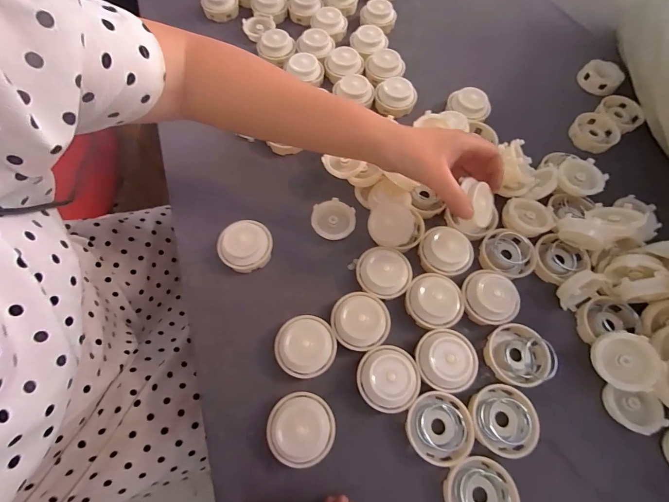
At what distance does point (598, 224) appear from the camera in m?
0.365

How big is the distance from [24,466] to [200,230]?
10.35 inches

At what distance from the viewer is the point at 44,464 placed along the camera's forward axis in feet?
1.173

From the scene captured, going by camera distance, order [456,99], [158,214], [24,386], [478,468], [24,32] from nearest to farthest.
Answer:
[24,32] < [24,386] < [478,468] < [456,99] < [158,214]

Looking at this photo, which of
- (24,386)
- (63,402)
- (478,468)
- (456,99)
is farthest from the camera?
(456,99)

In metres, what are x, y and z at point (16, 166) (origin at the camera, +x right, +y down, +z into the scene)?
(-0.209, -0.056, 0.218)

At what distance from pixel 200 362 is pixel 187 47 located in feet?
1.037

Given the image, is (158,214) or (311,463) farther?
(158,214)

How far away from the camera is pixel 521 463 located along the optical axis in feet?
1.092

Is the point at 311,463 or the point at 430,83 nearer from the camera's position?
the point at 311,463

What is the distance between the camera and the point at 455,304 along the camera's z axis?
361 mm

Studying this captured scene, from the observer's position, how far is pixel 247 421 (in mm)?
340

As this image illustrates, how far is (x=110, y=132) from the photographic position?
0.738 m

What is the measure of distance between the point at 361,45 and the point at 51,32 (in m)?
0.464

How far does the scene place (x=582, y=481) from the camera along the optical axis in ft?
1.073

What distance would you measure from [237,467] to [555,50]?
0.780 metres

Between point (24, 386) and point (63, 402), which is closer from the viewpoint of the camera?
point (24, 386)

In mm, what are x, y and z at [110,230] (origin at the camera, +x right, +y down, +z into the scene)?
(-352, -32, 519)

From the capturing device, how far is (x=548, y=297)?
0.399 m

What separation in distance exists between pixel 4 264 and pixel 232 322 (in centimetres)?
21.0

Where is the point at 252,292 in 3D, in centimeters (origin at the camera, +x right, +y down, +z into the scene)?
(-9.9, 5.0, 40.1)

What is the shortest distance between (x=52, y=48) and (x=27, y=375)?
221 millimetres

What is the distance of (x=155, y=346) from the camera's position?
0.504m
